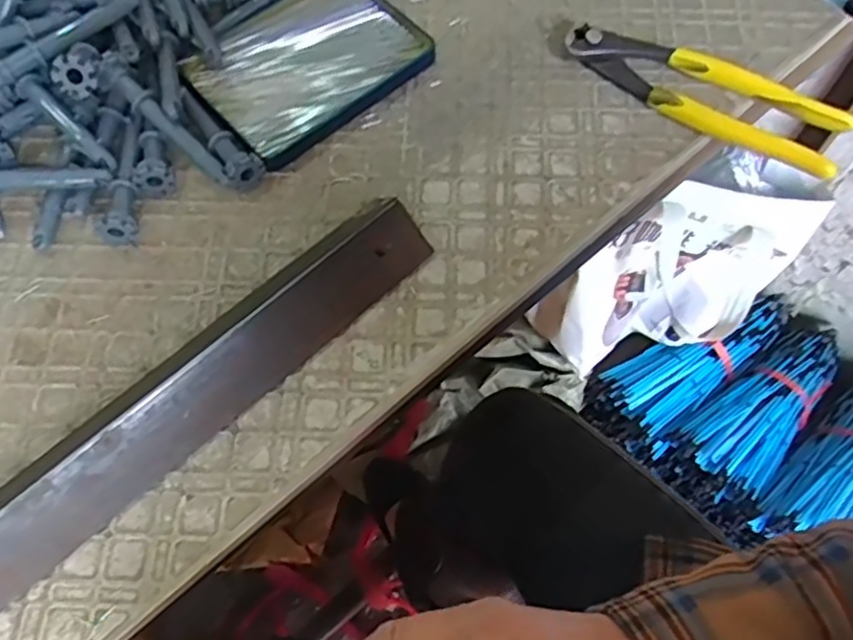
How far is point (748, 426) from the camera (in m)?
0.924
